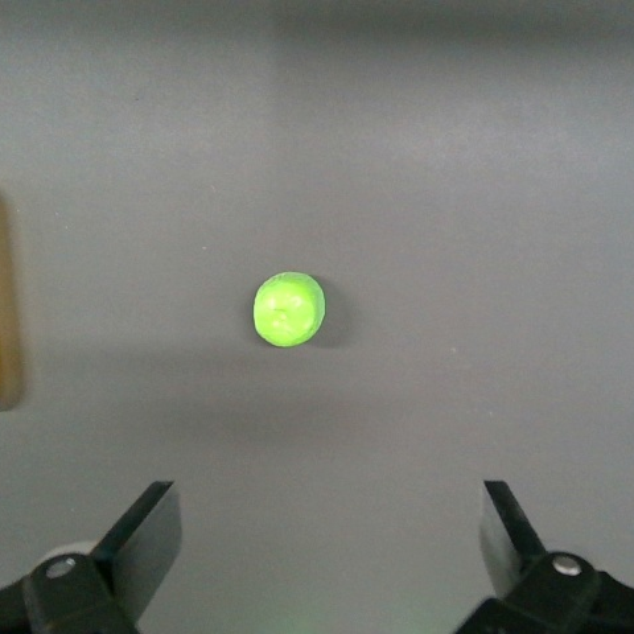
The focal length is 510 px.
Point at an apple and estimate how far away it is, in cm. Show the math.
Location: (287, 311)
Opposite edges: (289, 272), (289, 348)
Apparent size = 348 - 272 = 76 px
Actual size ≈ 7.5 cm
Distance from the camera = focal length × actual size / apparent size = 510 × 7.5 / 76 = 50.3 cm
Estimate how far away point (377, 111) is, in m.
0.516
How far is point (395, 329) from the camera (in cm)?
56.2
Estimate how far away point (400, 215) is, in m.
0.536
